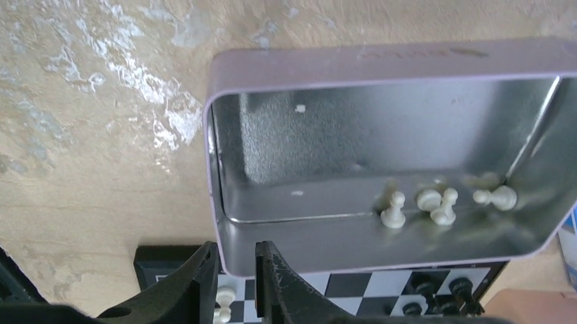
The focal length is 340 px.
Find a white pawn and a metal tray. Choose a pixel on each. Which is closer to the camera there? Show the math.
White pawn: at (392, 218), depth ≈ 22.6 cm
Metal tray: at (346, 124), depth ≈ 19.4 cm
Depths: 19.4 < 22.6
Answer: metal tray
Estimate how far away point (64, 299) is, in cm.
27.7
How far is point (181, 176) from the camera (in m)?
0.21
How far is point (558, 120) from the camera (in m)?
0.18
